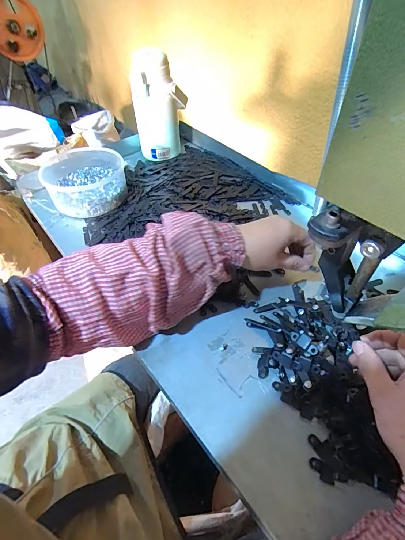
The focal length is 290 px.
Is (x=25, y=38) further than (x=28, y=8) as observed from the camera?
Yes

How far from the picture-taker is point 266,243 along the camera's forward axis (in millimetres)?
348

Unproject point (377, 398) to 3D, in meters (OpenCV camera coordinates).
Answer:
(0.146, 0.108, 0.245)

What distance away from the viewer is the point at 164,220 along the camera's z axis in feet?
1.158

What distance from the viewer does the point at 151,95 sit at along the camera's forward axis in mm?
591

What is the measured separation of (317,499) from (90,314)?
275mm

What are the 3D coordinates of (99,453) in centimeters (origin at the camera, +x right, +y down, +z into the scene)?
(-16.6, 29.7, 47.5)

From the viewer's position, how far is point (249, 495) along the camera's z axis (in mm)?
266

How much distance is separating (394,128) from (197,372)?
0.296 metres

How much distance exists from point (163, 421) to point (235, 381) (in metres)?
0.335

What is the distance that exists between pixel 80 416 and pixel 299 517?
1.347 ft

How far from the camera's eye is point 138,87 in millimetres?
552

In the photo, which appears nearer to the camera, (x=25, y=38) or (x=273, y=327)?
(x=273, y=327)

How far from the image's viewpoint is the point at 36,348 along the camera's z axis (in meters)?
0.280

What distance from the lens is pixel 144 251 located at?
327mm

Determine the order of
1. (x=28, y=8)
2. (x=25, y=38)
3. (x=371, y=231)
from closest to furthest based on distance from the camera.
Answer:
(x=371, y=231) → (x=28, y=8) → (x=25, y=38)

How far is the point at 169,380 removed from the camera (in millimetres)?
341

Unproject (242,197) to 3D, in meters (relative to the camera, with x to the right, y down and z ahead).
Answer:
(0.078, -0.139, 0.565)

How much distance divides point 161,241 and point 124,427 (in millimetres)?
367

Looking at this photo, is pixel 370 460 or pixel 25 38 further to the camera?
pixel 25 38

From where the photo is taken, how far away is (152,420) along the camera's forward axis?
22.82 inches

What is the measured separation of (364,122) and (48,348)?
31.6cm

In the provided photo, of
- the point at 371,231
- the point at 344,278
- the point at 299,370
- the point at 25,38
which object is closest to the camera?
the point at 371,231
